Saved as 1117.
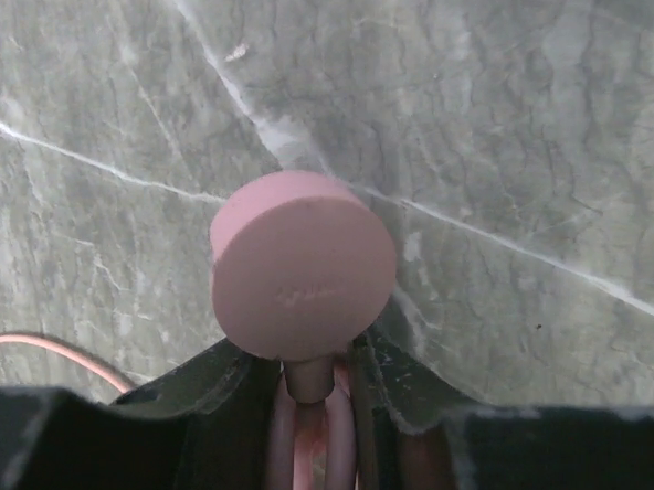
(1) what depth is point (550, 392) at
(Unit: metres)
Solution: 0.135 m
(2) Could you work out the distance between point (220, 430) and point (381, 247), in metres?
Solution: 0.042 m
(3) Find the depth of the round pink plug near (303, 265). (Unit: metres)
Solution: 0.087 m
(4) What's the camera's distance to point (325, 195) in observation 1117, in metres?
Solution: 0.084 m
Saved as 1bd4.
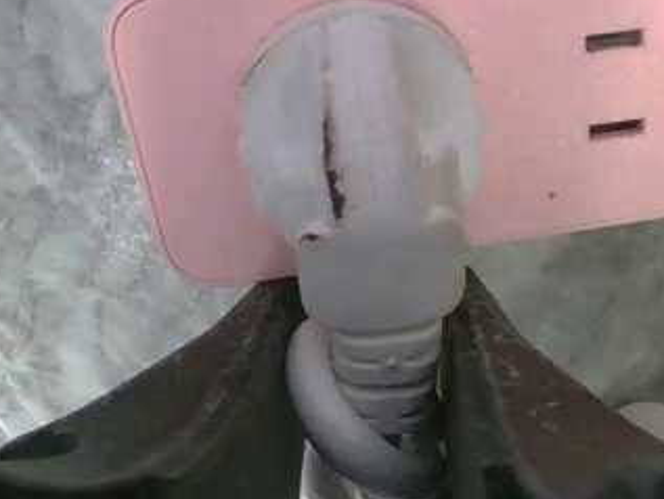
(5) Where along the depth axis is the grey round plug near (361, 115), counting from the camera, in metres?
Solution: 0.103 m
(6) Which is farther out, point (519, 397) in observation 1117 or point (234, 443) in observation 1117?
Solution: Point (519, 397) in observation 1117
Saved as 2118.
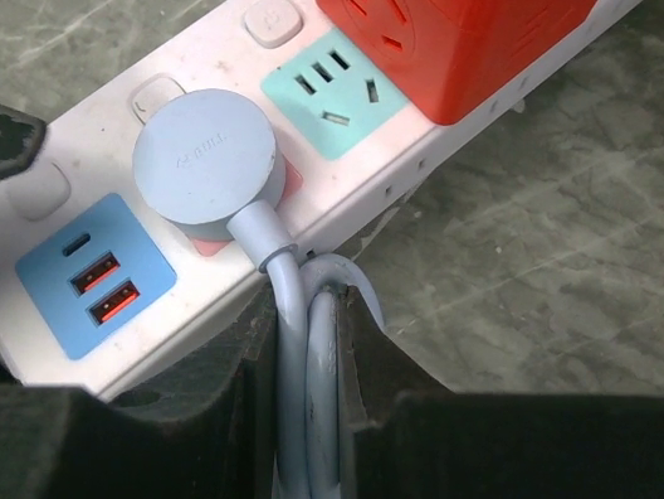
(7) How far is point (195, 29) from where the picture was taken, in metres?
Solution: 0.161 m
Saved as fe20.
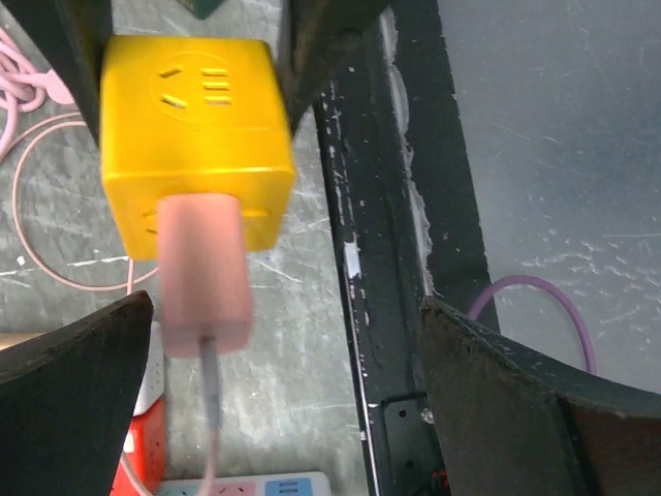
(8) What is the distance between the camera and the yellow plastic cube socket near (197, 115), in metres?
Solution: 0.138 m
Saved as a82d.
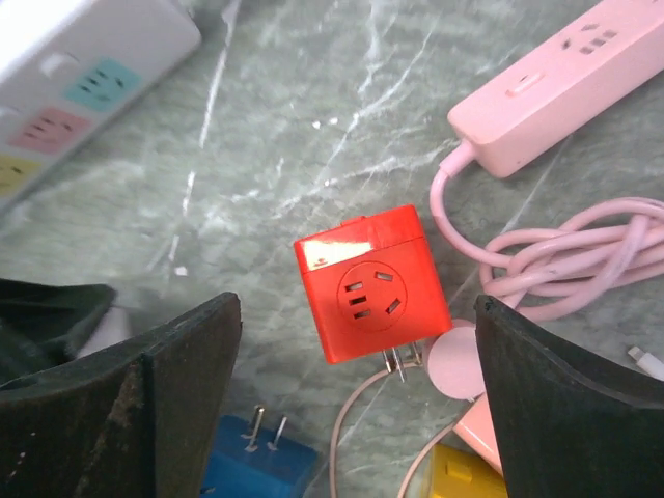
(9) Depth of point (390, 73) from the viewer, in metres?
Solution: 0.260 m
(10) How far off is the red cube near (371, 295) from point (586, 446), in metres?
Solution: 0.134 m
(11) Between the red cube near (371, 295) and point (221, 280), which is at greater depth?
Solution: Point (221, 280)
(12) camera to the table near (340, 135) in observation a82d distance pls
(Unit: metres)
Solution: 0.266 m
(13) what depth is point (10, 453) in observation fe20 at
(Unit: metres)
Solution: 0.073 m
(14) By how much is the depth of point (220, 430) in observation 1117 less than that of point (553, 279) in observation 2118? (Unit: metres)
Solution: 0.153 m
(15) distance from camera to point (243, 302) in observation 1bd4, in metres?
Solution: 0.123 m
